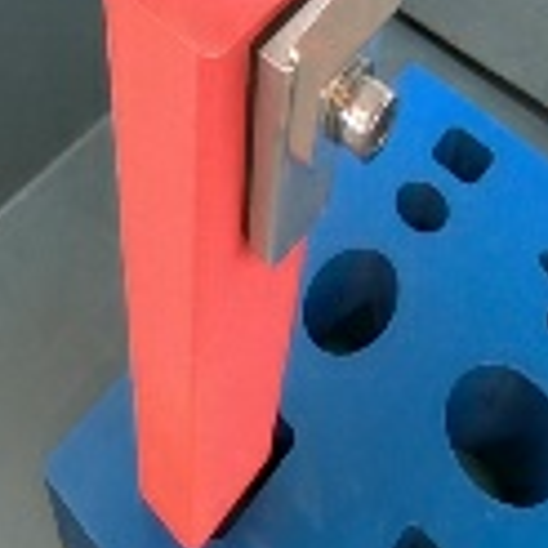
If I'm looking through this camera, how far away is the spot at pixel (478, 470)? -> about 30.5 centimeters
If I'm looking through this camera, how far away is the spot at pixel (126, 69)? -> about 12.0 centimeters
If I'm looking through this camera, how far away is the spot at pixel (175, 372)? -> about 16.0 centimeters
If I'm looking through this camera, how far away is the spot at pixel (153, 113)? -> about 12.0 centimeters
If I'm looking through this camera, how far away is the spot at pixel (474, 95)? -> about 42.5 centimeters
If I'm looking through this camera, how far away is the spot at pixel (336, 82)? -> about 11.2 centimeters
